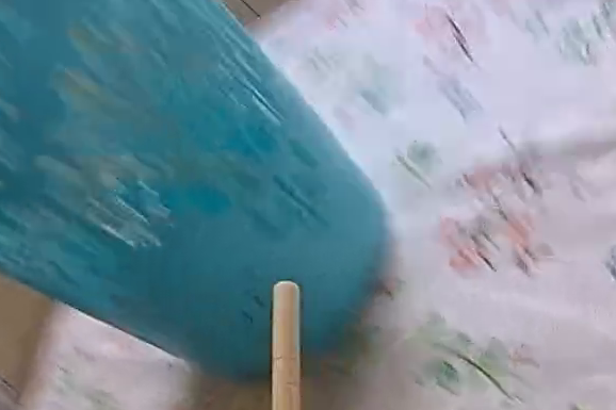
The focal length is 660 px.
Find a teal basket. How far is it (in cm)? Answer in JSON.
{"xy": [106, 141], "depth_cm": 16.7}
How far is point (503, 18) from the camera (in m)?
0.262
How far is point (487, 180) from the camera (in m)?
0.223
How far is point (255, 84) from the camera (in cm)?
19.7
